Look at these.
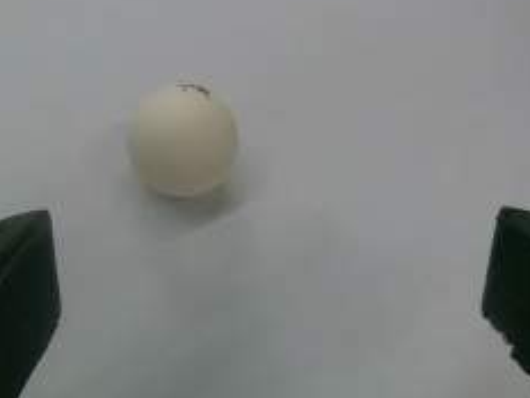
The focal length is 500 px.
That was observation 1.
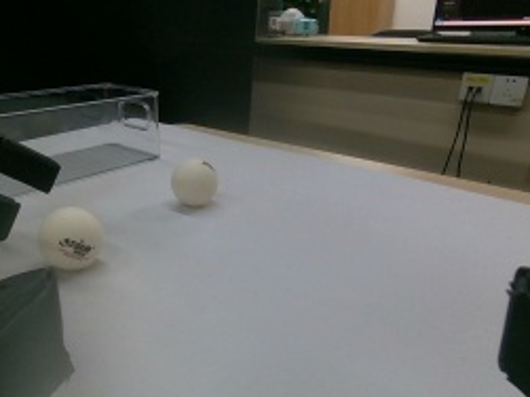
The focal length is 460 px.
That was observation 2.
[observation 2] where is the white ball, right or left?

left

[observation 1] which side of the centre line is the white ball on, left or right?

left

